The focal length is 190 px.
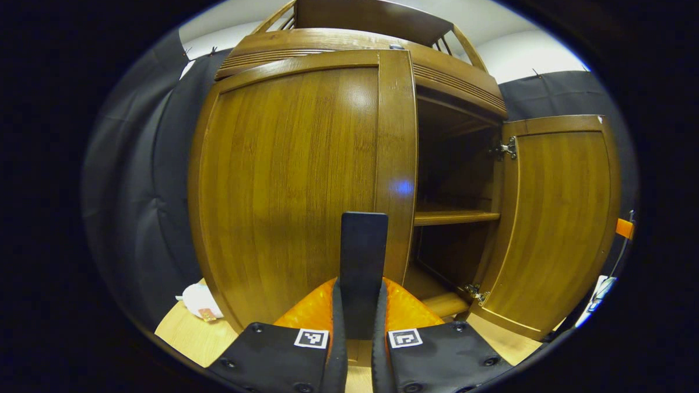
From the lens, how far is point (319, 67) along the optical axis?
15.4cm

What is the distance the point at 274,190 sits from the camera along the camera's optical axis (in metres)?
0.17

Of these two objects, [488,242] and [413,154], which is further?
[488,242]

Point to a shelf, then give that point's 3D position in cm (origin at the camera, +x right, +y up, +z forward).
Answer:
(455, 217), at (17.6, -3.9, 27.2)

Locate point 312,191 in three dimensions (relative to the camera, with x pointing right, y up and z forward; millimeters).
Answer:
(-34, 5, 172)

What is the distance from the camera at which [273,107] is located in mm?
162

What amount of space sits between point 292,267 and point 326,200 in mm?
89

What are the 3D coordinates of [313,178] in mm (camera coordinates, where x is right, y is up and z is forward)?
(-34, 19, 171)

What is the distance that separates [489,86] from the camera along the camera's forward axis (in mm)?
251

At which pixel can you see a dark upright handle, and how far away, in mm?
[364, 240], 118 mm

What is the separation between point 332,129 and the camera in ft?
0.54

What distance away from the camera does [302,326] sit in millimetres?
73

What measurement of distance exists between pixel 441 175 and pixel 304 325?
56.6cm

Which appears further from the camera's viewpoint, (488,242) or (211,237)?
(488,242)

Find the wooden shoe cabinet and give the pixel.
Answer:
(311, 39)

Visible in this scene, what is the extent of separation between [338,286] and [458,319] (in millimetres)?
517

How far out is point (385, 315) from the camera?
8.3cm

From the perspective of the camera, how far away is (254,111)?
16.2 cm

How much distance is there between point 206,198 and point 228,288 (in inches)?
5.40

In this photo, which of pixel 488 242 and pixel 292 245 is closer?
pixel 292 245
